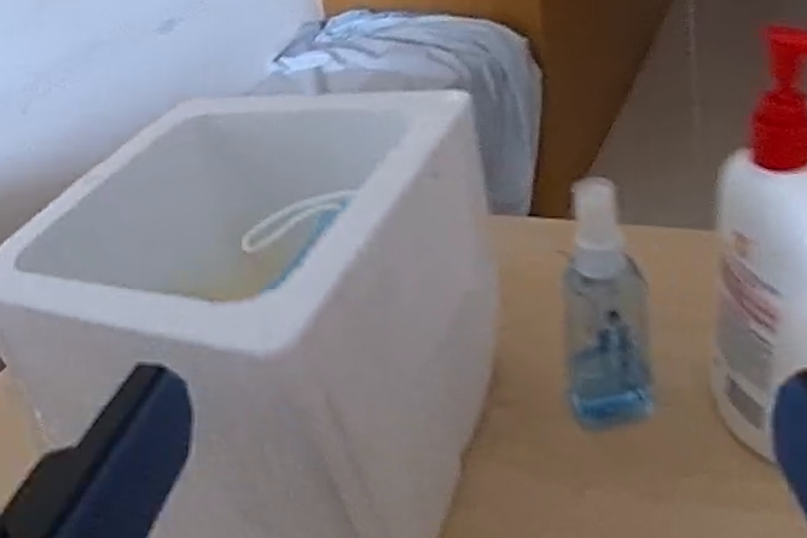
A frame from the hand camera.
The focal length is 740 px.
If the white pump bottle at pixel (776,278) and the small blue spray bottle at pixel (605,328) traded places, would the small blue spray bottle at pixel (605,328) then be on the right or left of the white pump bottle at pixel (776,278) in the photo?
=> right
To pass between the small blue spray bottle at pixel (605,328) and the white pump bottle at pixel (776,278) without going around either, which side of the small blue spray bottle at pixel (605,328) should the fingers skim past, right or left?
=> right
